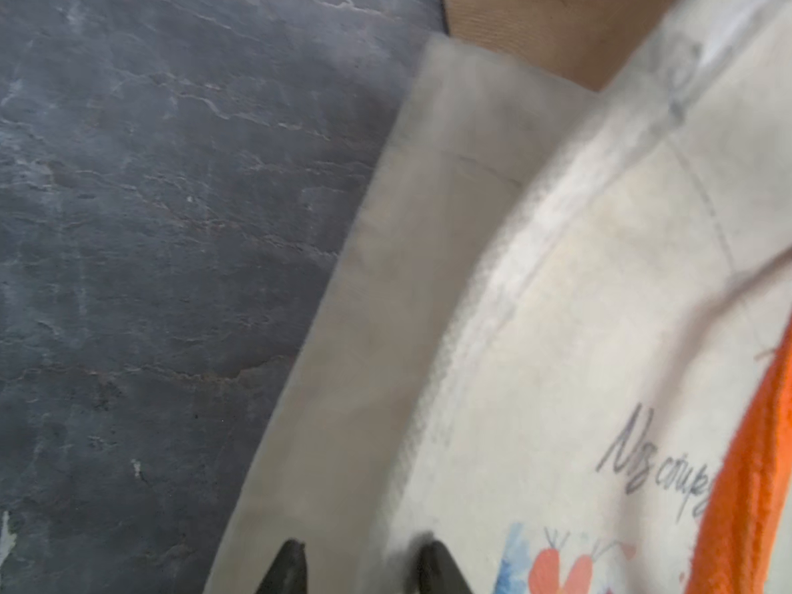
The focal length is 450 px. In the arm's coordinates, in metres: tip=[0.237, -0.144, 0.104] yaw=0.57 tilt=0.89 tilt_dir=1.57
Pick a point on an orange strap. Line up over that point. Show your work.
Orange strap: at (744, 564)
Spot straight below the gripper: (365, 553)
Gap right in the image: about 0.110 m
Gap up in the image: about -0.012 m
Image right, in the arm's axes = (cos(yaw), sin(yaw)) = (cos(0.57), sin(0.57)) = (0.842, 0.540)
Image up, in the arm's axes = (-sin(yaw), cos(yaw)) = (-0.540, 0.842)
Move = gap right * image right + gap up * image up = 0.110 * (0.842, 0.540) + (-0.012) * (-0.540, 0.842) = (0.099, 0.049) m
Goal = tip + move = (0.237, -0.144) + (0.099, 0.049) = (0.336, -0.095) m
Length of the move = sqrt(0.099^2 + 0.049^2) = 0.110 m
Already lined up (within 0.02 m)? 0.110 >= 0.02, so no
